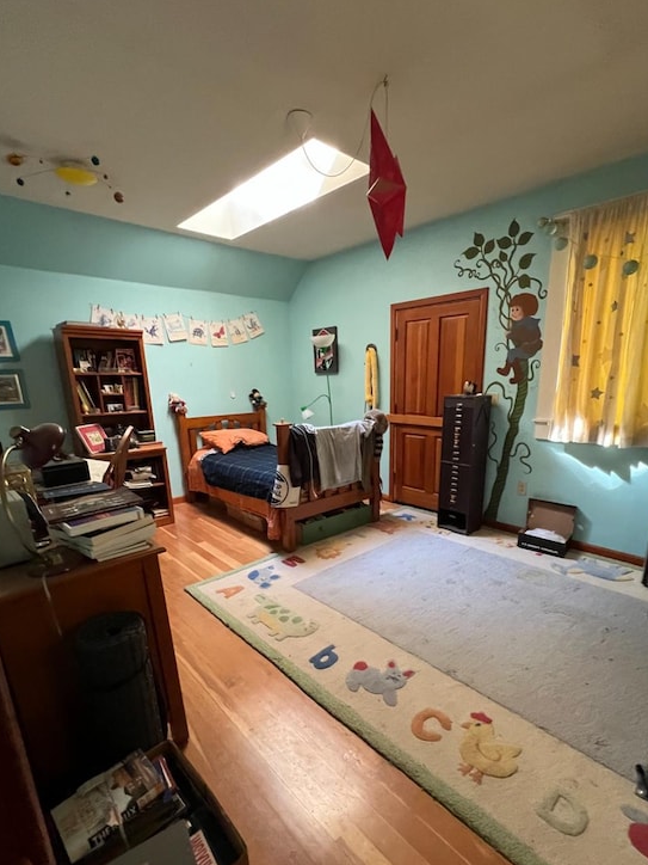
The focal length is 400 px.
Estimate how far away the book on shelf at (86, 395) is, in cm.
347.9
